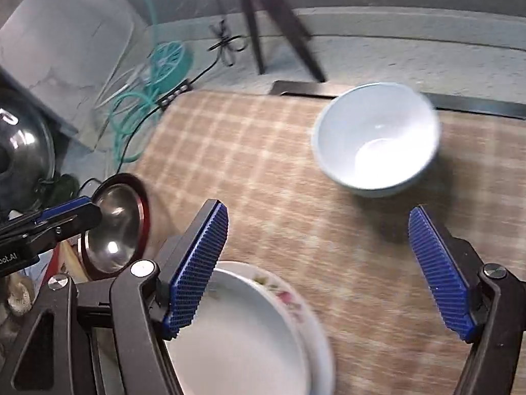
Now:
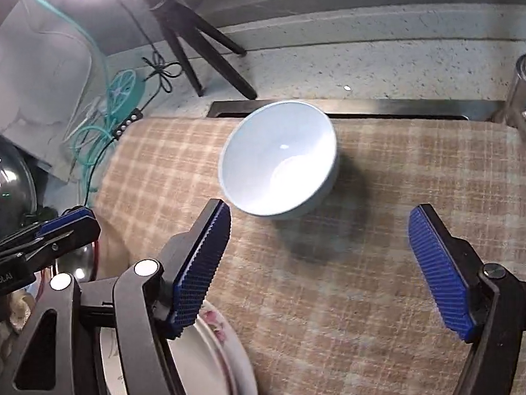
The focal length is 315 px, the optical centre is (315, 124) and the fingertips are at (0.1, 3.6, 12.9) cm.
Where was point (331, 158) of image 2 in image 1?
[433, 140]
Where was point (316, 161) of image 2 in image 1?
[415, 142]
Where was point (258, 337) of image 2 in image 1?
[331, 320]
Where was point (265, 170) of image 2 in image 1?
[353, 149]
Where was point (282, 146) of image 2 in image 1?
[377, 125]
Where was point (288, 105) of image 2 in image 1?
[385, 87]
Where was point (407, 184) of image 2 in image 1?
[485, 173]
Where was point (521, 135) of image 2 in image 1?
out of view
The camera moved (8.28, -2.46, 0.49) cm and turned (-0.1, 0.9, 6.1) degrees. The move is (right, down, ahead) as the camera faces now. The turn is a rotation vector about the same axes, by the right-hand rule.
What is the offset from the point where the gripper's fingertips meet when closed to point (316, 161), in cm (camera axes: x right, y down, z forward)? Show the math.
In image 1: (415, 142)
Lens distortion: small
Corrected for the turn = (415, 142) rotated by (0.1, -0.9, -6.1) degrees = (411, 131)
Shift in x = 411 - 316 = 95 px
Pixels from centre = 411 - 315 = 96 px
Depth = (focal length · move right - pixels from centre · move ahead) / shift = (315 · 8.28 - 96 · 0.49) / 95 = (2608.2 - 47.04) / 95 = 2561.16 / 95 = 27.0 cm
Right of the camera = (x - centre x) · depth / focal length = (316 - 315) · 27.0 / 315 = 0.1 cm
Down from the camera = (y - centre y) · depth / focal length = (161 - 124) · 27.0 / 315 = 3.2 cm
Offset = (right, down, depth) - fingertips = (0.1, 3.2, 27.0) - (0.1, 3.6, 12.9) = (0.0, -0.4, 14.1) cm
Between the fingers? no
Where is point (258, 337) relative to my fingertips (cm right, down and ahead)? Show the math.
In image 1: (331, 320)
Lens distortion: too large to triangulate
Estimated depth ≈ 24.3 cm
Right of the camera ≈ -5.3 cm
Down from the camera ≈ 20.0 cm
Offset = (right, down, depth) - fingertips = (-5.3, 20.0, 24.3) - (0.1, 3.6, 12.9) = (-5.4, 16.4, 11.4) cm
Between the fingers? no
